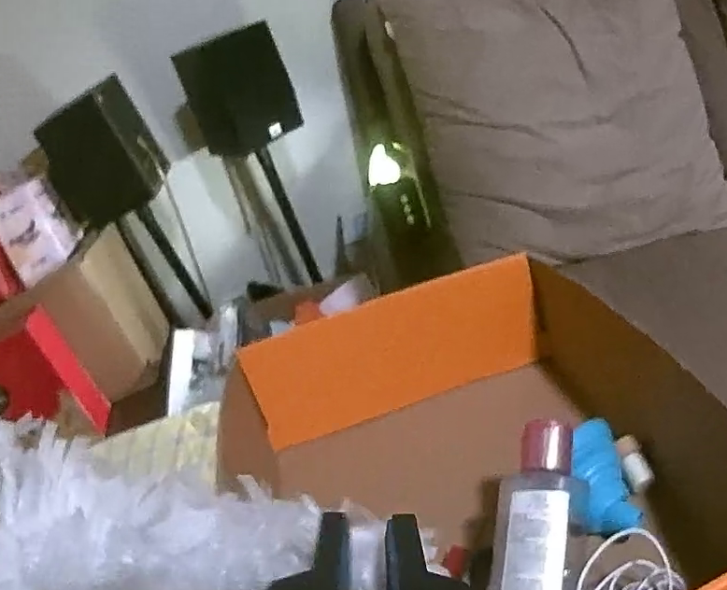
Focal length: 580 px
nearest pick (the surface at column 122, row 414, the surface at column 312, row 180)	the surface at column 122, row 414
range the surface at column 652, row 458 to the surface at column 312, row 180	103 centimetres
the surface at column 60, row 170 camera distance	86 centimetres
